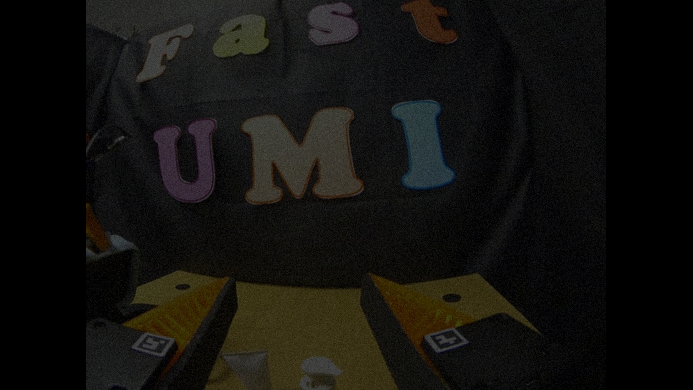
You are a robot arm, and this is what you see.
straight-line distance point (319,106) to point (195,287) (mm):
810
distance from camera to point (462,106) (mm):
728
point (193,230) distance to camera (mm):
765
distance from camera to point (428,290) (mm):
714
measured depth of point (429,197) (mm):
740
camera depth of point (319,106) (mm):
758
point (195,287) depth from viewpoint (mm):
702
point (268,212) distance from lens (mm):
759
